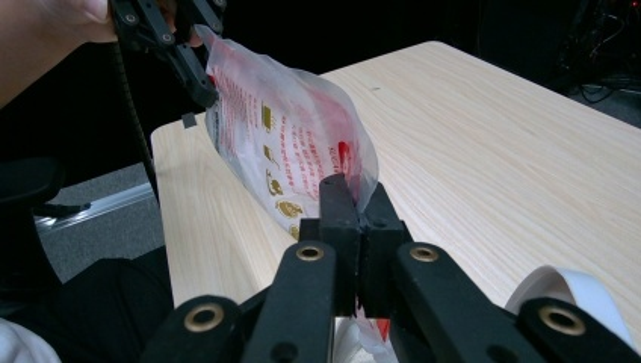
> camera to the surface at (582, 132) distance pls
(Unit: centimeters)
approximately 43.1 cm
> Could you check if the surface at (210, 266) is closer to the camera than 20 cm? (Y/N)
N
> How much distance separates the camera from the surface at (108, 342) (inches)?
approximately 14.4 in
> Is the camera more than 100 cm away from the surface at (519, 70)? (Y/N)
Y
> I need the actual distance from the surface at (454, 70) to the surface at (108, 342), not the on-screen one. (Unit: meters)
approximately 0.648 m
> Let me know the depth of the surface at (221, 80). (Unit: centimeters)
approximately 21.2 cm
